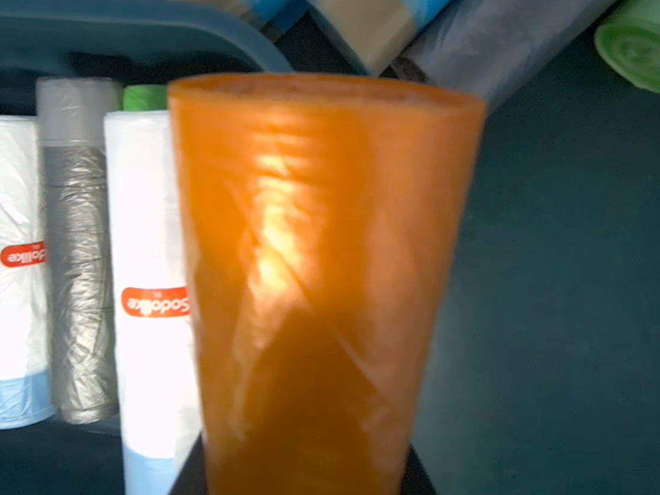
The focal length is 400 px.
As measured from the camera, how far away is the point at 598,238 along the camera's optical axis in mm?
225

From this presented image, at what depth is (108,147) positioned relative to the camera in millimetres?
131

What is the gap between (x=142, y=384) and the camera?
145mm

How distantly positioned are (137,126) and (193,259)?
8.7 cm

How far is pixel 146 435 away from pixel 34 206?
11.3 centimetres

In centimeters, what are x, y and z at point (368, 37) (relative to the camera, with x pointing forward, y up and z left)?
(16.1, 8.1, -1.5)

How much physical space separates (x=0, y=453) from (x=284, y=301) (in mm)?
283

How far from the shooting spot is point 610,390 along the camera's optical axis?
0.807 feet

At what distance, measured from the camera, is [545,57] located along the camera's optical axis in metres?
0.17

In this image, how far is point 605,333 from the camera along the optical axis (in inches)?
9.36

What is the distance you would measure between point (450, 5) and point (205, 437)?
0.575 feet

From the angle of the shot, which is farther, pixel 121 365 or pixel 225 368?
pixel 121 365

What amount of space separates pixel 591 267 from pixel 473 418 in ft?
0.32

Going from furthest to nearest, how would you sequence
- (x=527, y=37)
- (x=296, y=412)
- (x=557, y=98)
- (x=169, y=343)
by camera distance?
1. (x=557, y=98)
2. (x=527, y=37)
3. (x=169, y=343)
4. (x=296, y=412)

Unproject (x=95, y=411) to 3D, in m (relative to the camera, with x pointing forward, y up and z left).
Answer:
(0.194, -0.076, 0.118)

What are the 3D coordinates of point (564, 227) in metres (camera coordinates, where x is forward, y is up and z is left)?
(0.223, 0.011, -0.118)

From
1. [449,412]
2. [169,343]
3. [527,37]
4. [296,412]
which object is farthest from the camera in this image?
[449,412]

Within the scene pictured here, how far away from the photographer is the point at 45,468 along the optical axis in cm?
22.8

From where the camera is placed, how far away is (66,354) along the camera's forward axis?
18.5 cm

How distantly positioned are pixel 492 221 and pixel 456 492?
0.15 m

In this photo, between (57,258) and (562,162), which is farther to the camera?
(562,162)

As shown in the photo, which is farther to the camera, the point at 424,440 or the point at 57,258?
the point at 424,440

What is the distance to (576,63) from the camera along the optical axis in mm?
203
